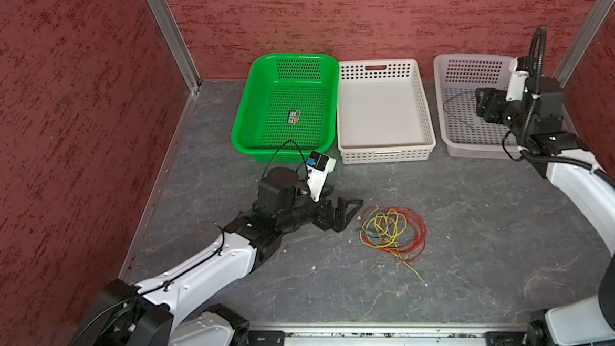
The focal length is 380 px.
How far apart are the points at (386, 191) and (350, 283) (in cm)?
24.6
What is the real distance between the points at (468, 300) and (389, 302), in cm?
17.1
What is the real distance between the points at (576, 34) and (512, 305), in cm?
79.3
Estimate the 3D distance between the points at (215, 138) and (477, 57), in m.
0.835
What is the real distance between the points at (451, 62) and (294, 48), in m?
0.495
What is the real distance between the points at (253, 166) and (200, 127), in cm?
23.6
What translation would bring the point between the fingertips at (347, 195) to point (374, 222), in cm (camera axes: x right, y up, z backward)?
6.2, -8.3, -7.7
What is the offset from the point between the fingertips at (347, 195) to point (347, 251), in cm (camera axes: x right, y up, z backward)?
-0.2, -14.1, -5.0
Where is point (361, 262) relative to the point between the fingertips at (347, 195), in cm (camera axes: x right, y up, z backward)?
3.1, -16.1, -3.4
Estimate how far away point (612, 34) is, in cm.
104.0
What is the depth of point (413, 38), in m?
1.150
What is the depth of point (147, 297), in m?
0.447
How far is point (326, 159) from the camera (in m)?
0.760
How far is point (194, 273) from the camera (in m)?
0.506
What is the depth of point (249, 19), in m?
1.098
